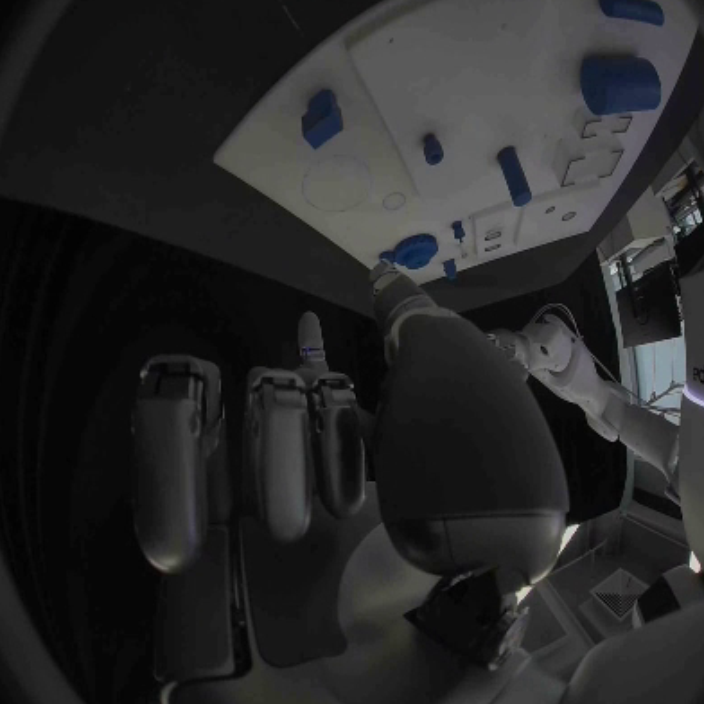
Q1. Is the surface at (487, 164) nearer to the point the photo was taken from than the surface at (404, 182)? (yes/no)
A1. yes

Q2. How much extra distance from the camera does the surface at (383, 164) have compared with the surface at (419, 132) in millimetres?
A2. 42

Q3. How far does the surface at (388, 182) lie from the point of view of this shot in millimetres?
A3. 194

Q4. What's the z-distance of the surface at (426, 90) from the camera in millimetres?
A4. 104

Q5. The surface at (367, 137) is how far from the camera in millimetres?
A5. 148

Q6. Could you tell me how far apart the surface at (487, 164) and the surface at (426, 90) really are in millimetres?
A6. 89

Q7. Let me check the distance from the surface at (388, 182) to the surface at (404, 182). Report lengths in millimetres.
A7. 15

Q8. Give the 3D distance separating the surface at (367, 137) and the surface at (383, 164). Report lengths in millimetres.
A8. 30

